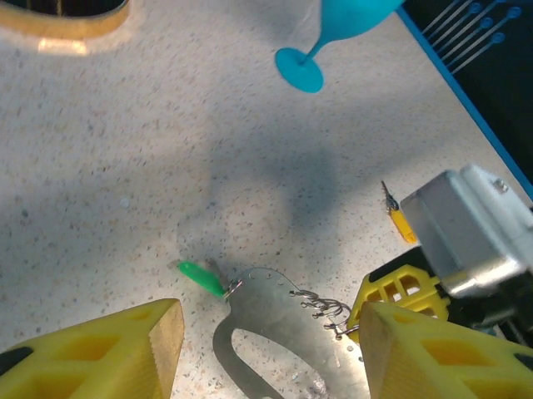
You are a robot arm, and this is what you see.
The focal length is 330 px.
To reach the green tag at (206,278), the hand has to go left.
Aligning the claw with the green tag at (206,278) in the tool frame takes 5.2 centimetres to the left and 10.1 centimetres down.
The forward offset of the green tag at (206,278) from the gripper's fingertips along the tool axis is 13.2 centimetres.
